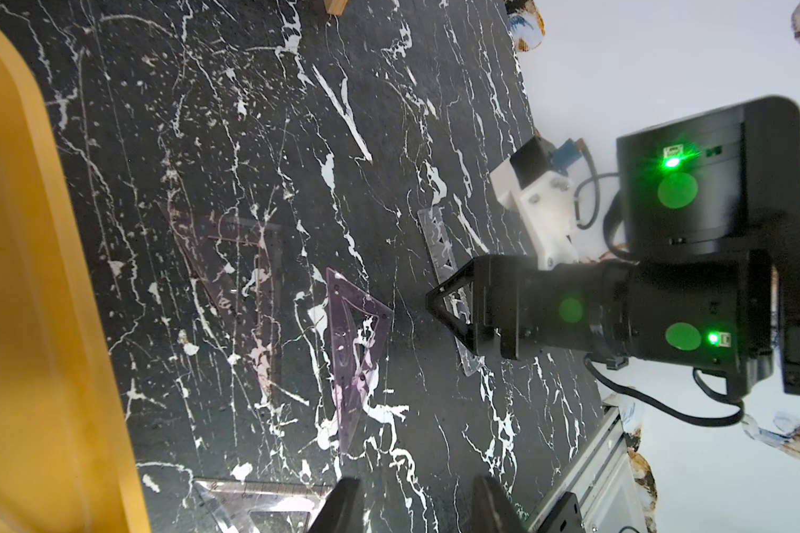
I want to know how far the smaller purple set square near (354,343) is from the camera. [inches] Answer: 10.6 in
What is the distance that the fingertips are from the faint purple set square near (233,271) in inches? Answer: 7.2 in
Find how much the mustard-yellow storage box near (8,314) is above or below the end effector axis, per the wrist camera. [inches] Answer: up 0.5 in
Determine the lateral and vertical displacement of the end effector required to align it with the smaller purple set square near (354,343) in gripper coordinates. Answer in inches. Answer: left 2.0 in, then down 2.5 in
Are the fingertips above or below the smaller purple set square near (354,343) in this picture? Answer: below
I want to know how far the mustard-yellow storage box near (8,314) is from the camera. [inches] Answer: 6.1 in
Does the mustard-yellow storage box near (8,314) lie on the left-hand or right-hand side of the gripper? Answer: left
